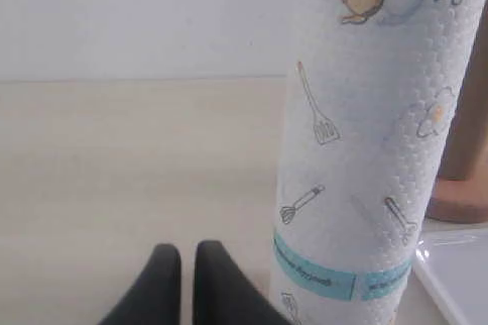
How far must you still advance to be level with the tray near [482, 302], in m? approx. 0.190m
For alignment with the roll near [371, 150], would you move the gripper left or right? right
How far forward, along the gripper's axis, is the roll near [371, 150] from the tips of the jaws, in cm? approx. 10.9cm
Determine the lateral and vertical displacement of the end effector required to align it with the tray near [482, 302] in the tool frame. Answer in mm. right: 201mm, down: 136mm
